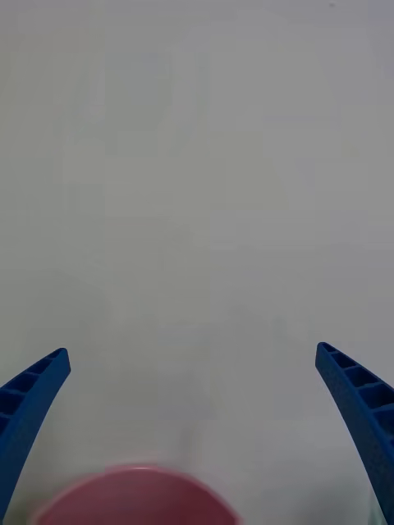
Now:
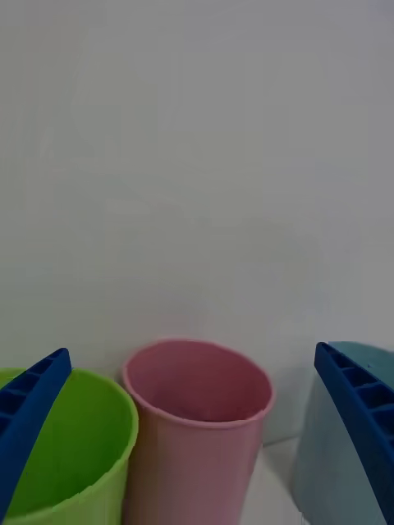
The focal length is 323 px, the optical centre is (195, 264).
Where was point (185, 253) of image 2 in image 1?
[145, 335]
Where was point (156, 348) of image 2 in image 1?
[93, 486]
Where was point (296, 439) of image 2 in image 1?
out of view
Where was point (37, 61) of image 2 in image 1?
out of view
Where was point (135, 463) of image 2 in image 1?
out of view
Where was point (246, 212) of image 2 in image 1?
[255, 268]
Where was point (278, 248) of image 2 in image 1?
[309, 323]
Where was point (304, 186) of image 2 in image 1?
[357, 225]
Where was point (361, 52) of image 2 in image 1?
out of view
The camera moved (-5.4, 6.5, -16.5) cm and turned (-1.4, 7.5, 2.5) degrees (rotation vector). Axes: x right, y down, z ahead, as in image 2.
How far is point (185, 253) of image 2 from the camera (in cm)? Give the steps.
In image 1: (145, 335)
Lens distortion: small
With the camera's turn undone = (145, 335) rotated by (1.4, -7.5, -2.5) degrees = (104, 332)
Shift in x = 104 - 185 = -81 px
Pixels from centre = 104 - 195 = -91 px
Depth = (focal length * move right - pixels from centre * move ahead) / shift = (323 * (-5.4) - (-91) * (-16.5)) / (-81) = (-1744.2 - 1501.5) / (-81) = -3245.7 / (-81) = 40.1 cm
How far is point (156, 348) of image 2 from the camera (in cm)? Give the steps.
In image 1: (93, 486)
Lens distortion: small
With the camera's turn undone = (93, 486) rotated by (1.4, -7.5, -2.5) degrees = (57, 490)
Shift in y = 490 - 348 = 142 px
Pixels from centre = 490 - 264 = 226 px
Depth = (focal length * move down - pixels from centre * move ahead) / shift = (323 * 6.5 - 226 * (-16.5)) / 142 = (2099.5 - (-3729)) / 142 = 5828.5 / 142 = 41.0 cm
